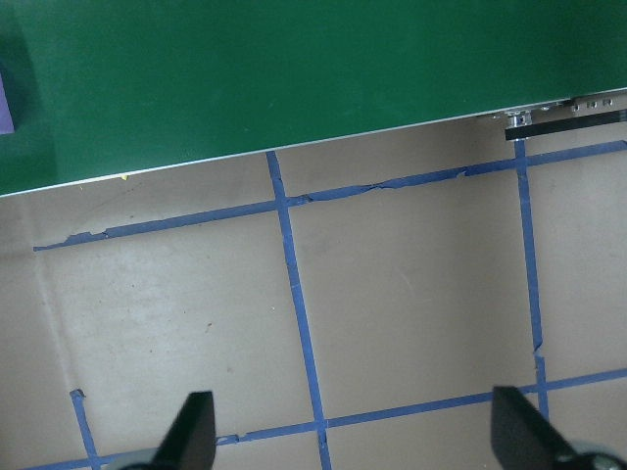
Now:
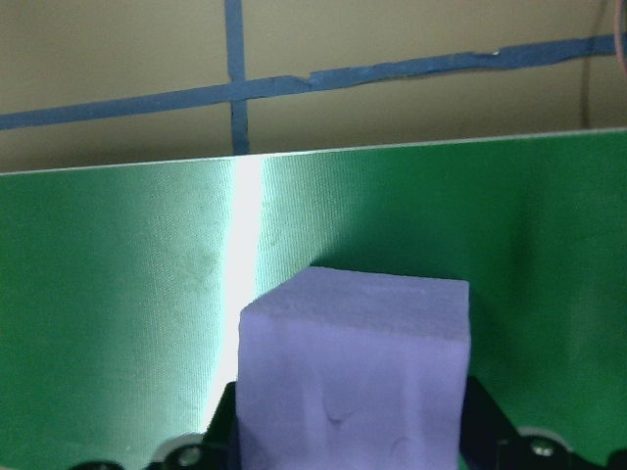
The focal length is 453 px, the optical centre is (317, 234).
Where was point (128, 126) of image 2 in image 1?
out of view
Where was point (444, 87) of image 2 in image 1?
out of view
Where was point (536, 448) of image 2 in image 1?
on the gripper
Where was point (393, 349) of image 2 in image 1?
out of view
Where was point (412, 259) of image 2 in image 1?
out of view
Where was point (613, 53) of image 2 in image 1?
out of view
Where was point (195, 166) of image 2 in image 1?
out of view
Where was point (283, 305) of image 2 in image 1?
out of view
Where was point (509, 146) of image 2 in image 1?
out of view
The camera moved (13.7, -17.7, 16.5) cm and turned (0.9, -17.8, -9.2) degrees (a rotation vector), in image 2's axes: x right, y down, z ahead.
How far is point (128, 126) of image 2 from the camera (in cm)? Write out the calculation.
Same point in image 1: out of view, so can't triangulate
Depth by eye ≈ 27.0 cm
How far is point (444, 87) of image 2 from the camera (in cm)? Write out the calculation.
Same point in image 1: out of view, so can't triangulate
Depth by eye ≈ 21.3 cm
